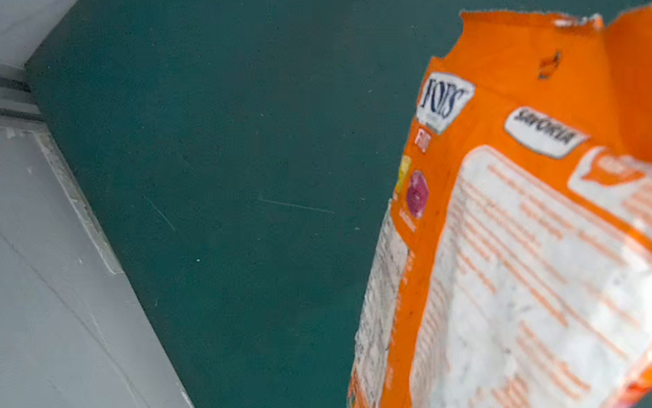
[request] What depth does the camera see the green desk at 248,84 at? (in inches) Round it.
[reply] It's roughly 12 inches from the lens.
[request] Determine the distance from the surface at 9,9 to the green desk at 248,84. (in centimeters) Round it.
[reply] Looks like 17 centimeters.
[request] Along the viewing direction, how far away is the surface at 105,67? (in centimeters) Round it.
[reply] About 36 centimeters.
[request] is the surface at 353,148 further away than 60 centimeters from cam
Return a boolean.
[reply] false
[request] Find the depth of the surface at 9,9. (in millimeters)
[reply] It's roughly 364 millimeters from the lens.
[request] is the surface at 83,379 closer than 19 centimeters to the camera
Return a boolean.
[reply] false
